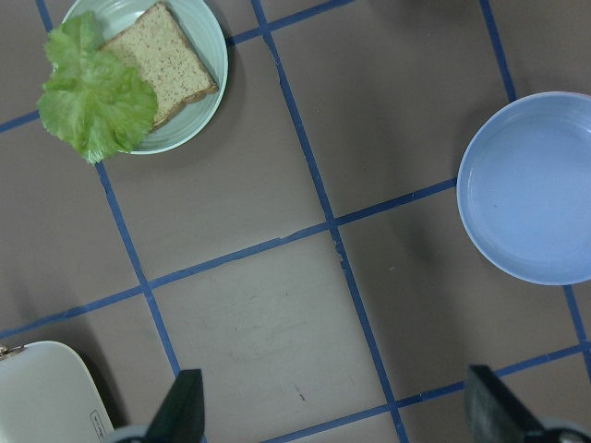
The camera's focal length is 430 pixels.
The blue plate at pixel (524,177) is positioned to the gripper's right.
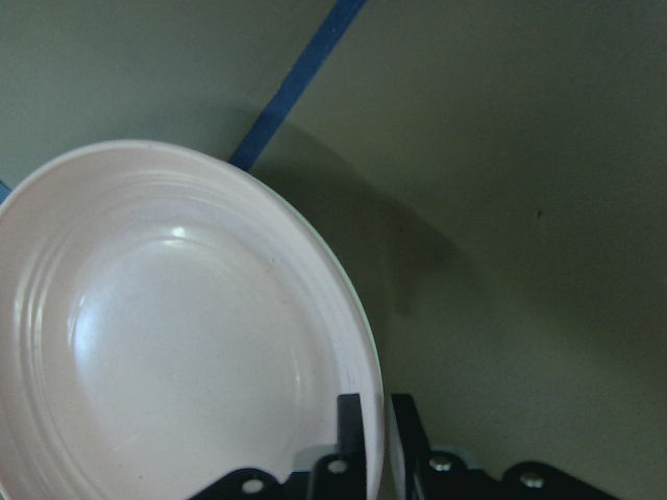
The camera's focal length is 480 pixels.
The cream-white plate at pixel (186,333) is positioned to the gripper's left.
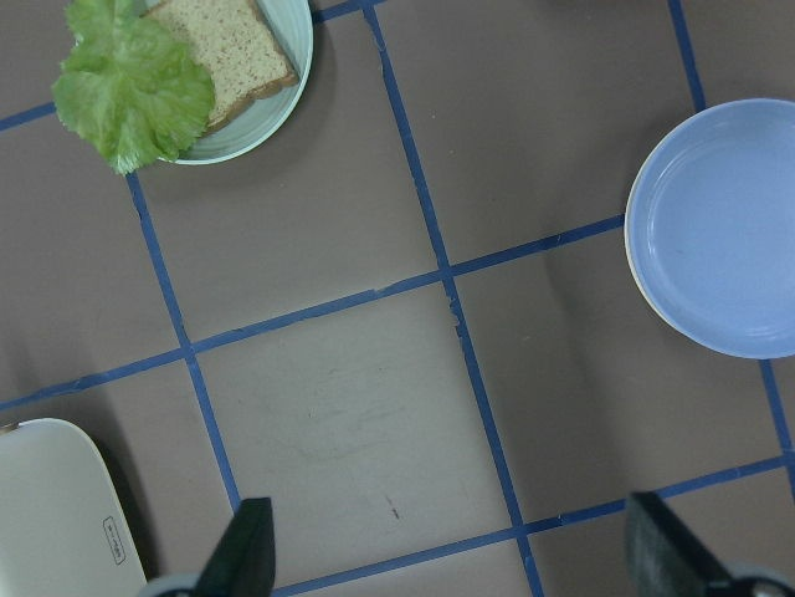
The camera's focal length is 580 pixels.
The blue plate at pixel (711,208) is positioned to the gripper's right.
